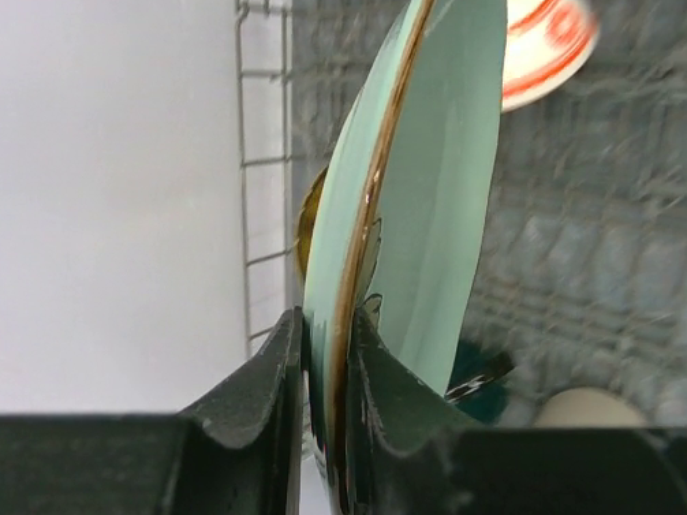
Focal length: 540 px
the surface at (603,357) depth:
16.4 inches
depth of the plate near (433,198):
7.8 inches
the surface at (383,418) depth (from camera):
3.0 inches
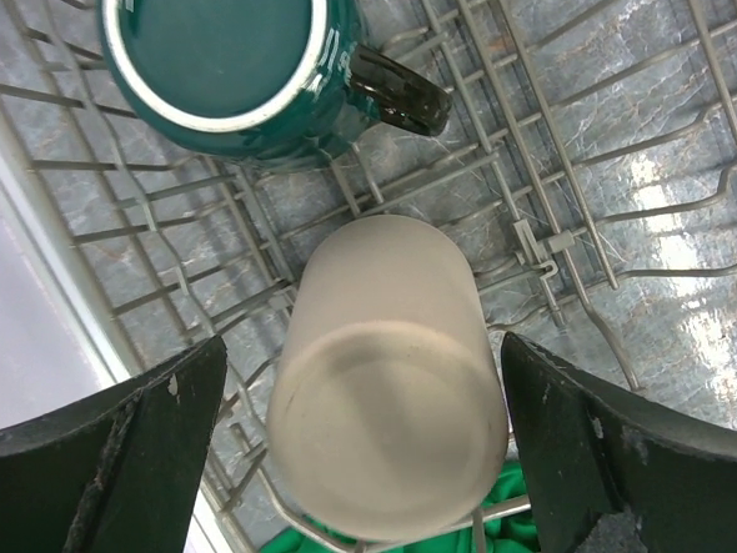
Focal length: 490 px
the beige cup near (386,421) depth:
4.6 inches
depth of the surface at (78,8):
9.7 inches
the dark green mug near (224,53) depth (from camera):
5.9 inches
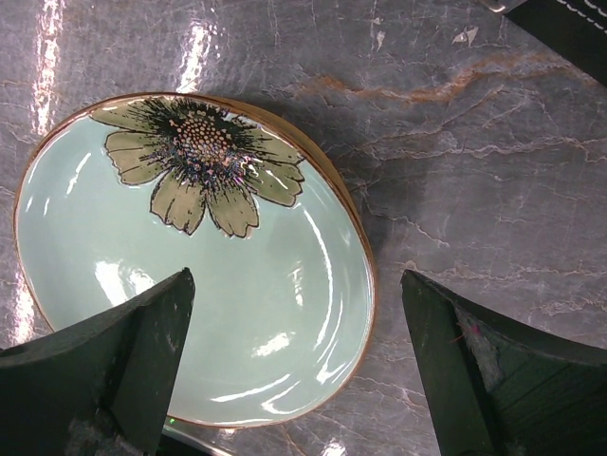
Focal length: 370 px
the pale green plate near (232,294) depth:
8.3 inches
depth of the surface at (468,276):
8.2 inches
the surface at (444,240) depth (from camera):
7.9 inches
